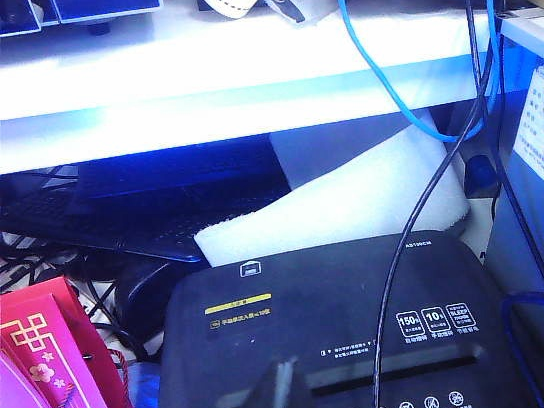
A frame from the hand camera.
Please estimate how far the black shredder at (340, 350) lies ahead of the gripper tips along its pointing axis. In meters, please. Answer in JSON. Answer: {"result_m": 0.210}
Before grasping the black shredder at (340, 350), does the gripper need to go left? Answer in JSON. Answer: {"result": false}
